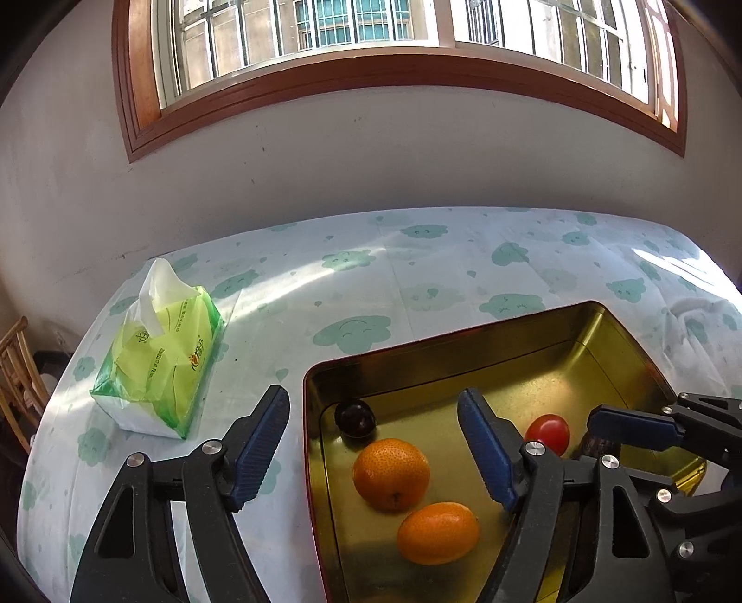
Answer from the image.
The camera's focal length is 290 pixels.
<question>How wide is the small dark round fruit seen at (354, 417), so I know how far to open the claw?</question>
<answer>2.4 cm.</answer>
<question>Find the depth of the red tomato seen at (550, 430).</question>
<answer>13.6 cm.</answer>
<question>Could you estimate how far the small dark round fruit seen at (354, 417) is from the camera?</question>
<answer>16.7 cm.</answer>
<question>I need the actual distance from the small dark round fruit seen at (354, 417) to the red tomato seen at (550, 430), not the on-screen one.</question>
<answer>12.2 cm.</answer>
